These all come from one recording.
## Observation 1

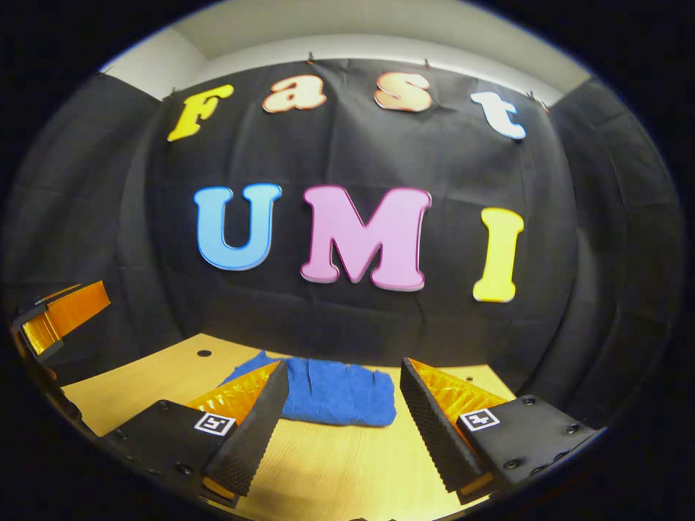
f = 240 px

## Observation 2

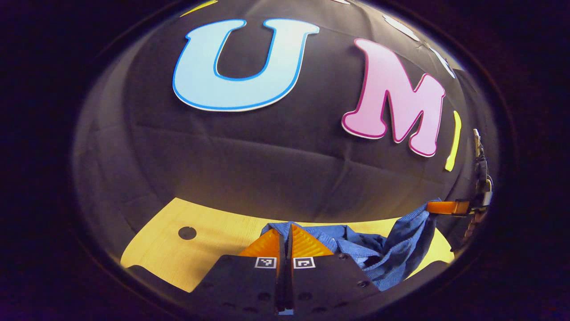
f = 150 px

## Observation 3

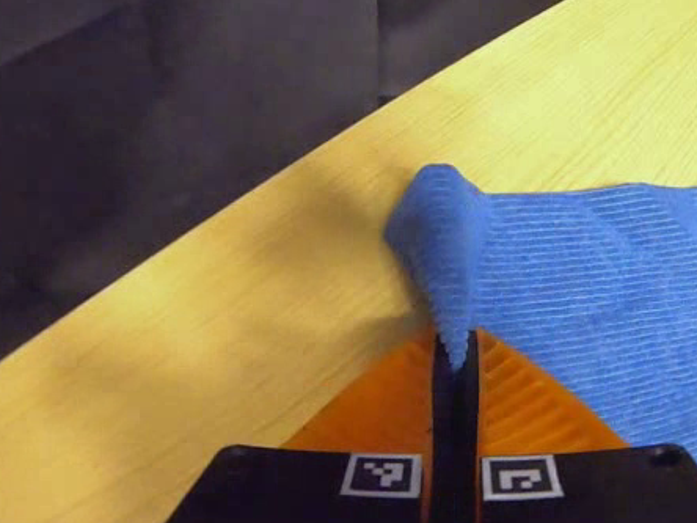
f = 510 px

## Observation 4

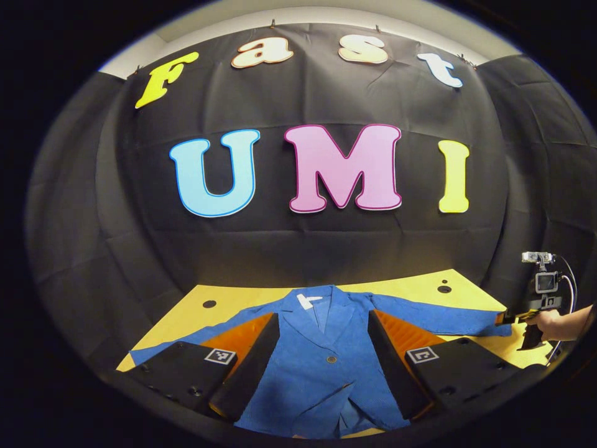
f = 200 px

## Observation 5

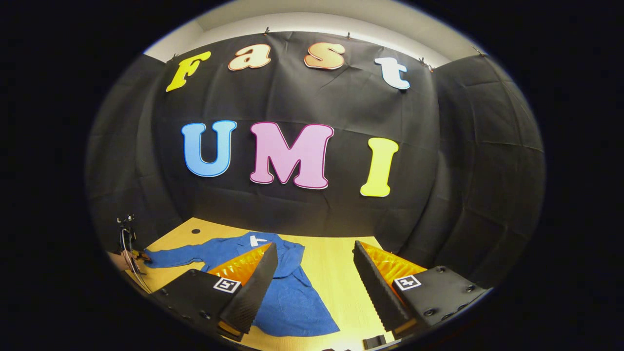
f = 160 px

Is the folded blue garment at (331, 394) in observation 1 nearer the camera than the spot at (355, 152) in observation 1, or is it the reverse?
folded blue garment at (331, 394) in observation 1
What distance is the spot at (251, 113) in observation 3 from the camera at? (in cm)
61.4
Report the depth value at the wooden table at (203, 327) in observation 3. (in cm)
18.6
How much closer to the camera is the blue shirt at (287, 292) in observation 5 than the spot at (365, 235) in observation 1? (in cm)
24.4
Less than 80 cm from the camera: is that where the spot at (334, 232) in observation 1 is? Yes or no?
yes
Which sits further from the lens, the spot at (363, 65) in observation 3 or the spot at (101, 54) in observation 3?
spot at (363, 65) in observation 3
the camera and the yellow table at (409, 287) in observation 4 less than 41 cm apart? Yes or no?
no
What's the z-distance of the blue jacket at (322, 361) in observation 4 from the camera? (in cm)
31.8
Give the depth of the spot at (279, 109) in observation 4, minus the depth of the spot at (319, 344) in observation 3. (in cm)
36.8
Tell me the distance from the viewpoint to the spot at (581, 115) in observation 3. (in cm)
22.3
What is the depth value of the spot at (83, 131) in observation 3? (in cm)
52.6
